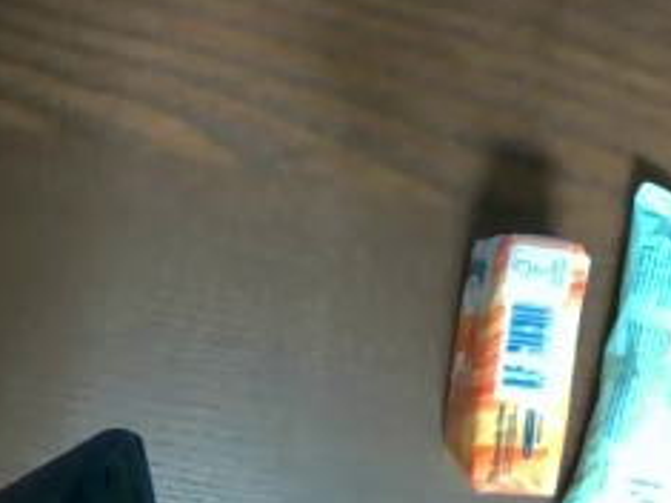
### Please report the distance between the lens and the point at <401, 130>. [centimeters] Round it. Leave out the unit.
33

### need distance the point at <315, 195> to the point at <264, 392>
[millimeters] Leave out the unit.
67

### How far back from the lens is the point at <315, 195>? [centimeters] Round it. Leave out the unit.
32

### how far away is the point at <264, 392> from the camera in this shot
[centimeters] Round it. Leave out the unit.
32

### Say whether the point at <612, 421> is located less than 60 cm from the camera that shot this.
yep

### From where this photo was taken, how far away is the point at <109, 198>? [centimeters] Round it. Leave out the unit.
32

